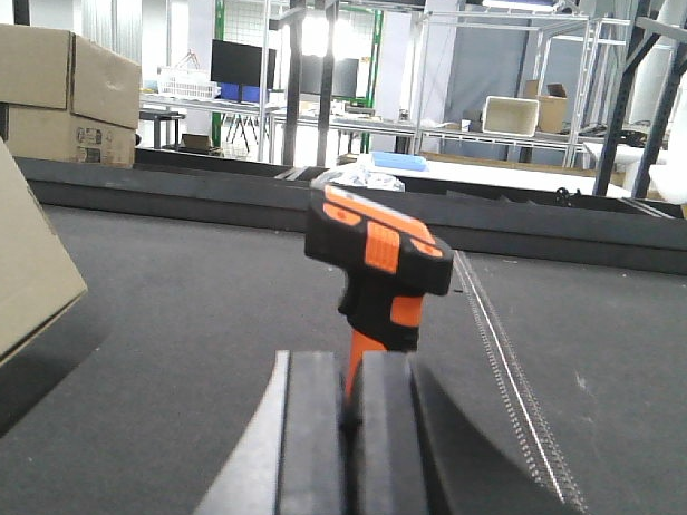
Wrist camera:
Q: In this image, which is closer: the spot at pixel (494, 314) or the spot at pixel (617, 234)?
A: the spot at pixel (494, 314)
Q: In this image, which is closer: the spot at pixel (320, 489) or the spot at pixel (321, 251)?
A: the spot at pixel (320, 489)
Q: In this image, which is closer: the spot at pixel (463, 431) or the spot at pixel (330, 282)?
A: the spot at pixel (463, 431)
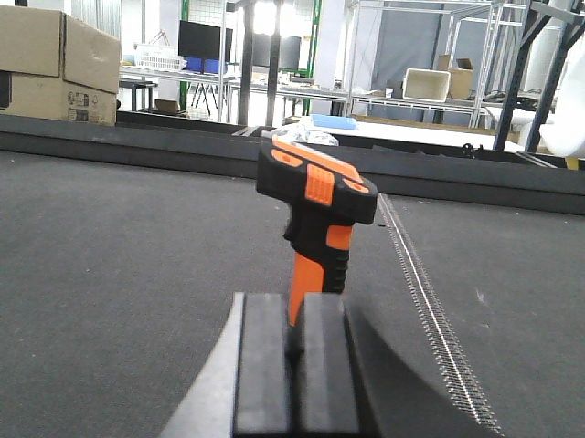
Q: In this image, which is closer: the spot at pixel (521, 402) or the spot at pixel (114, 203)?
A: the spot at pixel (521, 402)
Q: In this image, which is closer: the spot at pixel (97, 58) or the spot at pixel (393, 360)?
A: the spot at pixel (393, 360)
Q: In this image, which is closer: the spot at pixel (48, 236) or the spot at pixel (58, 342)?
A: the spot at pixel (58, 342)
